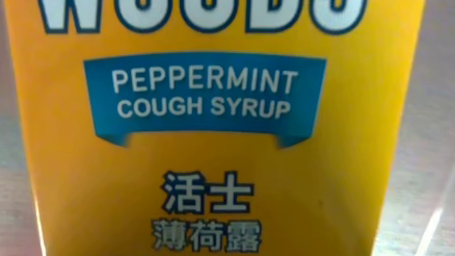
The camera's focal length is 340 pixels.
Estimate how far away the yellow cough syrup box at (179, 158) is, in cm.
5.3
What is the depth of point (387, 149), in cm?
5.1
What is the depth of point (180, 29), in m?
0.045
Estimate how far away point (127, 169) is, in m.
0.052
